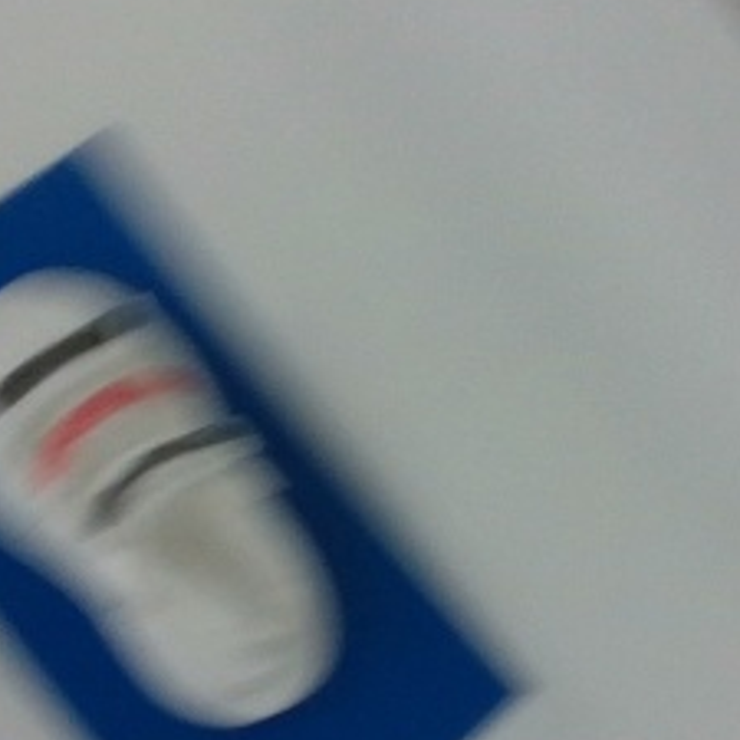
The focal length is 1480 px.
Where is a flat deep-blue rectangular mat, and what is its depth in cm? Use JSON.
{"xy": [376, 718], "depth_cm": 38.5}
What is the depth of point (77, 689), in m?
0.37
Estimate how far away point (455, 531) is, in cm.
40.6
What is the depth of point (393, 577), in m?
0.40
